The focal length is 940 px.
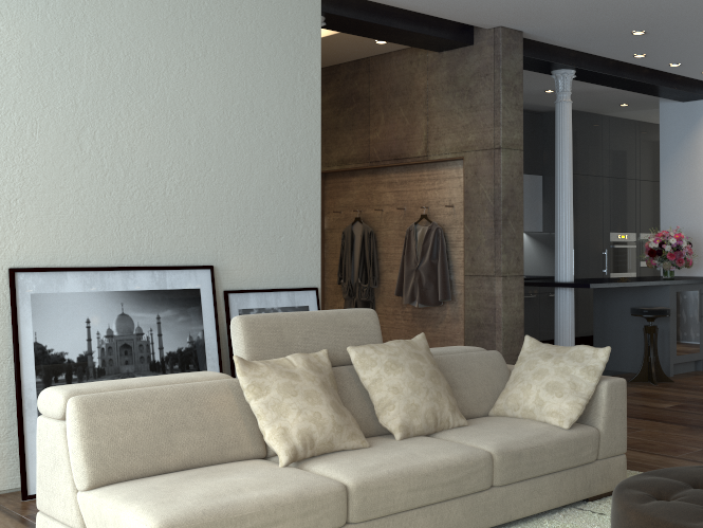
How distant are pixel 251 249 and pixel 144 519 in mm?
2903

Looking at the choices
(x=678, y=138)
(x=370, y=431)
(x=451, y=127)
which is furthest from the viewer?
(x=678, y=138)

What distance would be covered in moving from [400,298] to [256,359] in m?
4.41

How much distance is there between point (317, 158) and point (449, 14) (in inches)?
67.5

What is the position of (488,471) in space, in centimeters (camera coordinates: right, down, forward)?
(58, 87, 396)

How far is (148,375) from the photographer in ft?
17.3

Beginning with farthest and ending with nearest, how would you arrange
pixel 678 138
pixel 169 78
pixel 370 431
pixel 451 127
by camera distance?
pixel 678 138, pixel 451 127, pixel 169 78, pixel 370 431

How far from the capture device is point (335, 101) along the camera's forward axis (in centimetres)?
889

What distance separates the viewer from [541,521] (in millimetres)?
4170

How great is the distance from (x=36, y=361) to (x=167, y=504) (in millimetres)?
2016

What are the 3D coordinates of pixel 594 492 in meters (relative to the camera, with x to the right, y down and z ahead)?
(1.16, 1.09, 4.45)

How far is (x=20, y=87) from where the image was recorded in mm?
4920

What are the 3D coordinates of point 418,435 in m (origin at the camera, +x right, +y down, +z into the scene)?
(0.30, 0.77, 4.22)

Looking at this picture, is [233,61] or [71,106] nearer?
[71,106]

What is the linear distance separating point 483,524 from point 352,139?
17.3ft

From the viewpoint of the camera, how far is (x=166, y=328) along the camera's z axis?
538cm

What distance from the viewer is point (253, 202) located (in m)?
5.83

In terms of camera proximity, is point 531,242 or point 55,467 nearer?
point 55,467

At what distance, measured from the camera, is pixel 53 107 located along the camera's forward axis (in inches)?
198

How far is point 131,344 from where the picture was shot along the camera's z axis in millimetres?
5238

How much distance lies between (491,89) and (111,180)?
11.0 ft

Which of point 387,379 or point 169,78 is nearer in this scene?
point 387,379

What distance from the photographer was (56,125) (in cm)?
504
